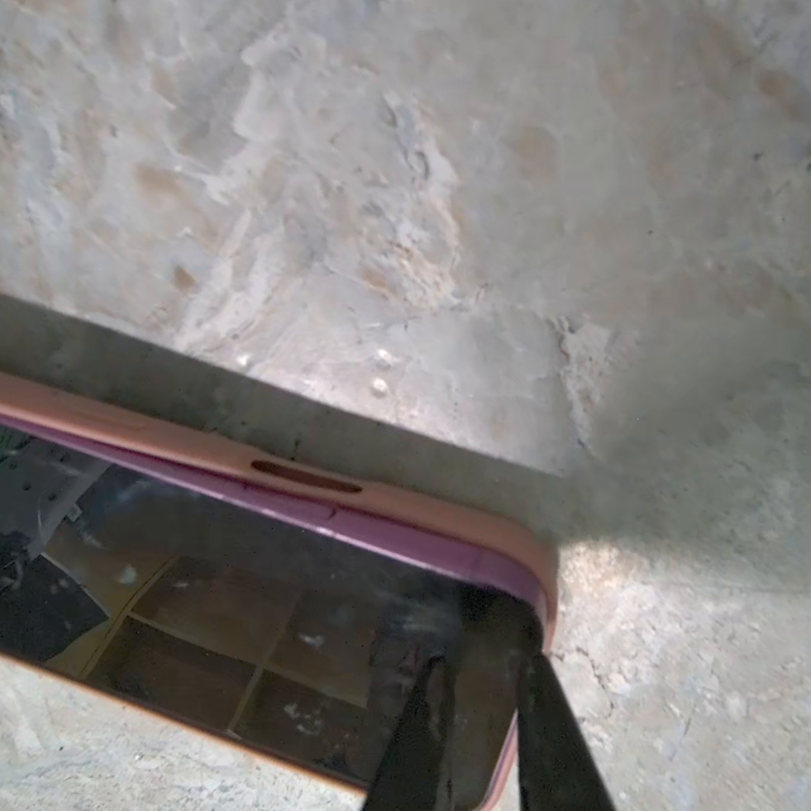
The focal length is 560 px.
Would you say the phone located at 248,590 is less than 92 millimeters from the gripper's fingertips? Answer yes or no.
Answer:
yes
